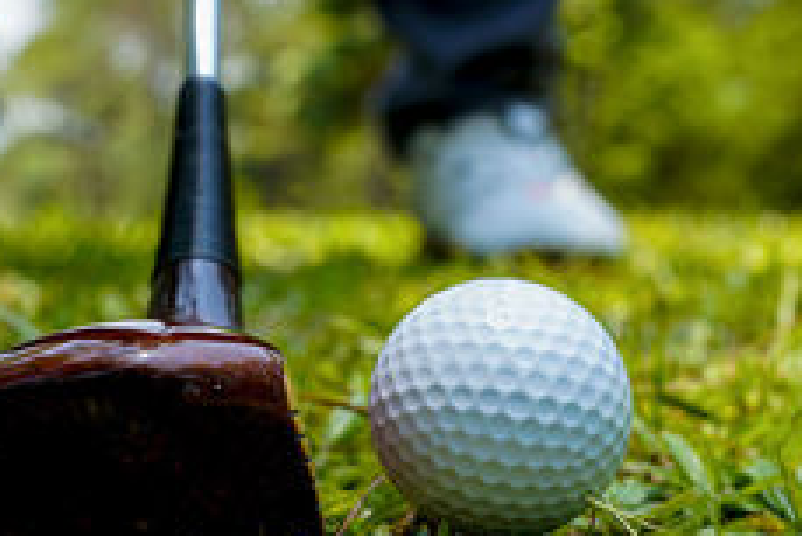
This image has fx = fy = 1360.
Looking through the camera, the golf ball at x=499, y=408 is about 23.4 cm away.
The golf club head at x=117, y=457 appears at a camera distance of 20.2 cm.
The spot at pixel x=134, y=502 lies at roughly 20.6 cm from the camera.
Seen from the camera, the spot at pixel x=450, y=453 lies at a depth of 23.2 cm.
The image puts the spot at pixel x=82, y=453 at a depth of 20.2 cm.
The Euclidean distance from the golf ball at x=499, y=408 to the golf club head at x=117, y=457 measures 7.1 cm.
By my estimate, the spot at pixel x=187, y=278 is 26.8 cm from the camera.
The spot at pixel x=187, y=278 and the spot at pixel x=82, y=453 are 7.2 cm apart.
